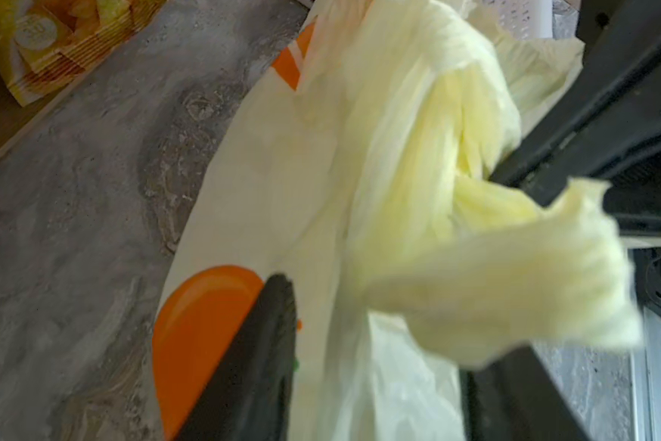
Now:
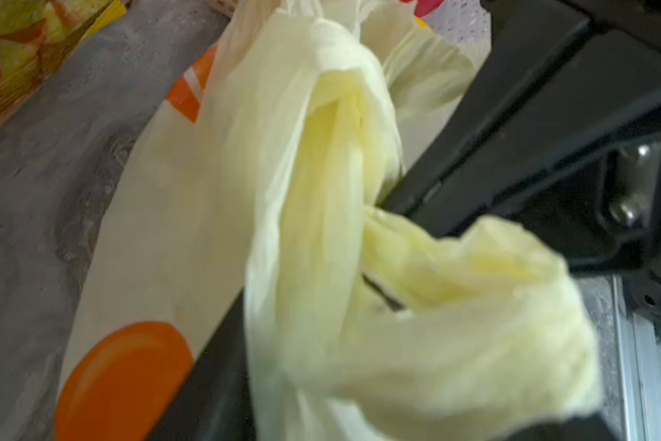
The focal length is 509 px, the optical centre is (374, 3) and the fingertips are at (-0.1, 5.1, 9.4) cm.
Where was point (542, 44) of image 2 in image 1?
out of view
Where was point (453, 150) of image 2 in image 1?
[586, 104]
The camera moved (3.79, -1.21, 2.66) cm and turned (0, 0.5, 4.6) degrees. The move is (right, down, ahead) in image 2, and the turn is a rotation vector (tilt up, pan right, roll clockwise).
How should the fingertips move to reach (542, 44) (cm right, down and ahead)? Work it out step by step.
In image 1: out of view, so can't triangulate
Depth by eye: about 12.8 cm
Right of the camera = (x - centre x) * depth / focal length = (542 - 374) * 12.8 / 509 = 4.2 cm
Down from the camera = (y - centre y) * depth / focal length = (44 - 3) * 12.8 / 509 = 1.0 cm
Offset = (right, down, depth) - fingertips = (4.2, 1.0, 12.8) - (-0.1, 5.1, 9.4) = (4.3, -4.1, 3.4) cm
Would the fingertips close on that exact spot? no
